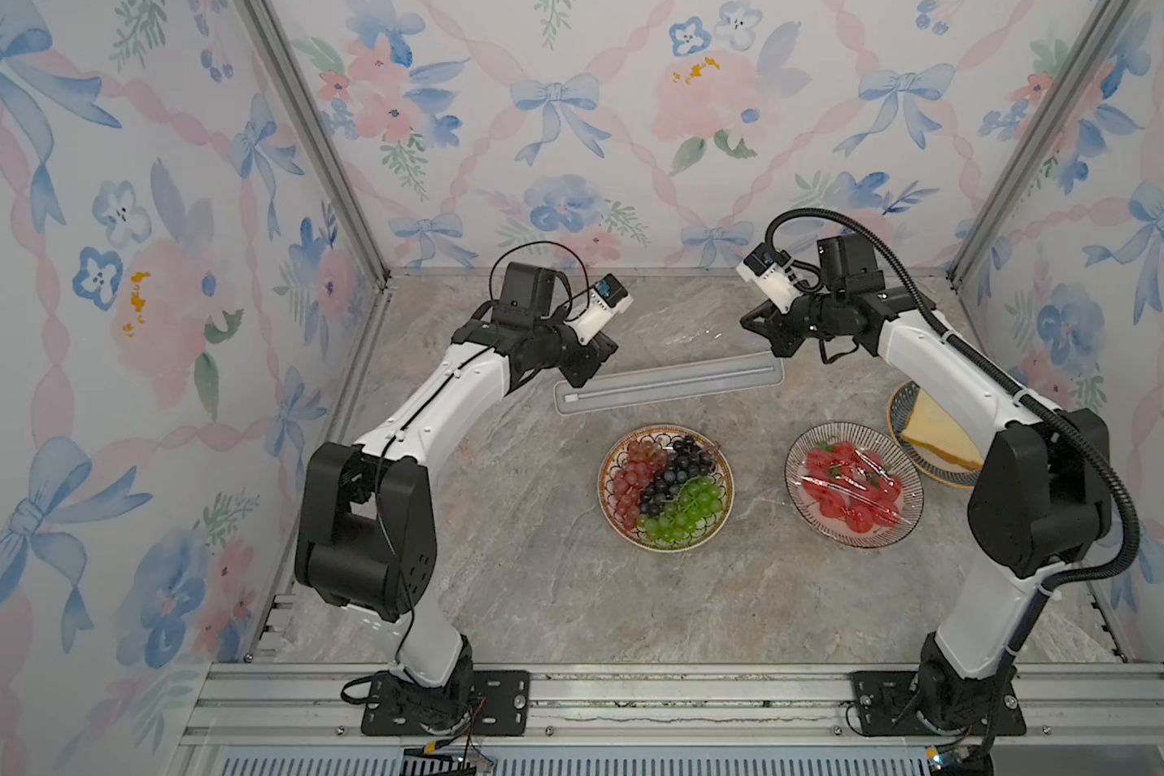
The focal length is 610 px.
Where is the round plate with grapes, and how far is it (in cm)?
(660, 481), 90.4 cm
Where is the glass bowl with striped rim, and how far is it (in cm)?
(855, 465), 95.4 cm
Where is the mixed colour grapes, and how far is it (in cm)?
(659, 481), 90.2 cm
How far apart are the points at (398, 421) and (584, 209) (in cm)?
71.7
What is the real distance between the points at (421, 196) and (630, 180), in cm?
39.1
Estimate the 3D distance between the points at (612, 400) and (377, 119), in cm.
60.9
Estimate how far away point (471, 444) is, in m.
0.993
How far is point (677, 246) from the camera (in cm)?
122.5
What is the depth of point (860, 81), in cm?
96.7
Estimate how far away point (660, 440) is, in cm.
97.4
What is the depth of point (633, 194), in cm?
114.0
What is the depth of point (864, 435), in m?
0.971
